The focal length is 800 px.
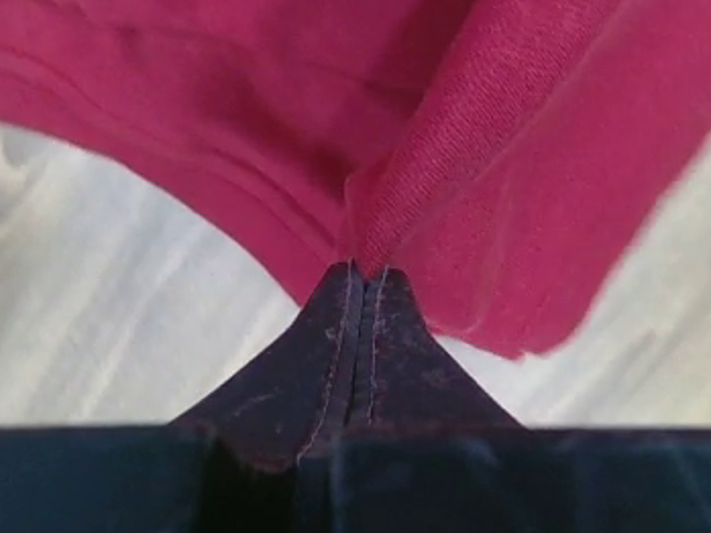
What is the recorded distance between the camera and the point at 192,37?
0.720 ft

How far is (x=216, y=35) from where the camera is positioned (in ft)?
0.717

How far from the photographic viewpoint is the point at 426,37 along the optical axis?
21.6cm

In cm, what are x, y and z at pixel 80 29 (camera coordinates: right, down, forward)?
(-7.6, -6.5, 21.8)

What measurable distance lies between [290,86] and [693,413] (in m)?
0.195

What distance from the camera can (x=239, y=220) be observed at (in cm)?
24.4

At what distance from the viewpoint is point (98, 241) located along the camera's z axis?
10.04 inches

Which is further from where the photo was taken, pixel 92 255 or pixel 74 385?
pixel 74 385

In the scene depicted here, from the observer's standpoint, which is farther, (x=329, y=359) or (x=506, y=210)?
(x=506, y=210)

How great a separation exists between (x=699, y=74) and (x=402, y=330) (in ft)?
0.525

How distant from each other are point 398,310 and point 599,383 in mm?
194

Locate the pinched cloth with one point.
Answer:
(416, 80)

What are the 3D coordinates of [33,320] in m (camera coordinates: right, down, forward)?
(-0.106, 0.017, 0.271)

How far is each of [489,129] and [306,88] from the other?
70mm

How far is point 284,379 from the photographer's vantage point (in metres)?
0.094

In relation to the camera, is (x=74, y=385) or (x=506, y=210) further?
(x=74, y=385)

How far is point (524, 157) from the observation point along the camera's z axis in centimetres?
22.8

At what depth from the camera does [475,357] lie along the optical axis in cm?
28.2
